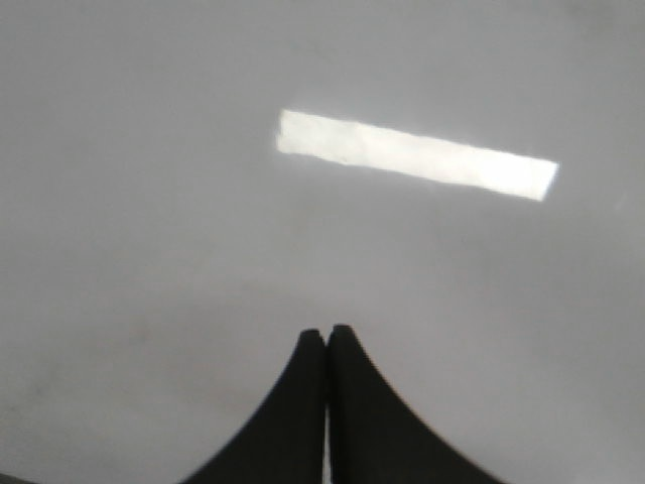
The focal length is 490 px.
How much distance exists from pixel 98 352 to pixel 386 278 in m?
0.120

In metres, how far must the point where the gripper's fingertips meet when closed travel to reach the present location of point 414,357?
0.090

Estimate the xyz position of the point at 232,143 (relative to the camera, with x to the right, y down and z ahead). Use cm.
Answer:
(-4.2, -3.9, 22.2)

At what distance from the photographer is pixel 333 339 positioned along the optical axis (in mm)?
106

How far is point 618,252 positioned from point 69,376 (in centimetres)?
23.0

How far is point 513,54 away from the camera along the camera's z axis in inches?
9.25

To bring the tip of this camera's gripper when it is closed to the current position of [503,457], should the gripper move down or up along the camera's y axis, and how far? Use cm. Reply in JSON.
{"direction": "down", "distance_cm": 5.5}

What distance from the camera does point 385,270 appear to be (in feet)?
0.679

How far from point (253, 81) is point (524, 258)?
0.145 m

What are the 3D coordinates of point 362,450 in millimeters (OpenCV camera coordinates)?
(5, 30, 68)

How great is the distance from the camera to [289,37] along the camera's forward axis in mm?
238

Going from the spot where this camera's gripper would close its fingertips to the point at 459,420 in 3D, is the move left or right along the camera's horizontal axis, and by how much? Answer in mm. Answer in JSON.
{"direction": "right", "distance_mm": 51}

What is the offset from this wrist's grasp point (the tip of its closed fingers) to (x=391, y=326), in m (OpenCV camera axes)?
(0.026, 0.007, 0.084)

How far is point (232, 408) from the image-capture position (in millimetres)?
193

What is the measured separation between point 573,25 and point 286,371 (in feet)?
0.759

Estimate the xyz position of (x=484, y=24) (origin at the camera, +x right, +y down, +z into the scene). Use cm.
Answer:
(7.6, -10.0, 24.0)

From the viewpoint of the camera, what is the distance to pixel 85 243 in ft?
0.685

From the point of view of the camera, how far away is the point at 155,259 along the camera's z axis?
206 mm

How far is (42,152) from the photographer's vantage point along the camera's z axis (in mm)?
222

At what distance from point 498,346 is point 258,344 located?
97mm

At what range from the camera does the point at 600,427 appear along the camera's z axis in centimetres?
19.5

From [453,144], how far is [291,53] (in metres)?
0.087
